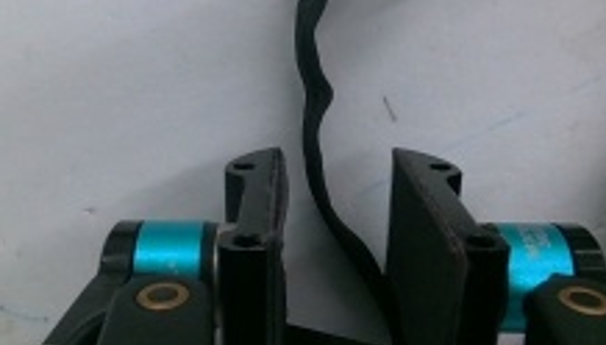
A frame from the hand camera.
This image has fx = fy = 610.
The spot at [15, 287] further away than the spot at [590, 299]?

Yes

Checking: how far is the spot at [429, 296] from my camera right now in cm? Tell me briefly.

Approximately 7.9 cm.

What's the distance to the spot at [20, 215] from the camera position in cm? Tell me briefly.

Somewhere near 11.3 cm.

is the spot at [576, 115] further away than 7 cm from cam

Yes

